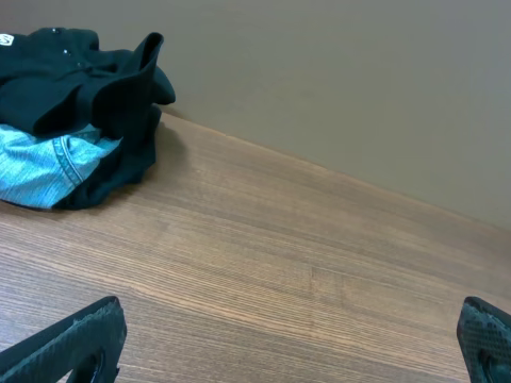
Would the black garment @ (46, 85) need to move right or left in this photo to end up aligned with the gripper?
right

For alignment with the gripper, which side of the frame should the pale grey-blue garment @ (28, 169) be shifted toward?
right

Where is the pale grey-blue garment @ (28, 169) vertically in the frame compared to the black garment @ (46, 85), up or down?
down

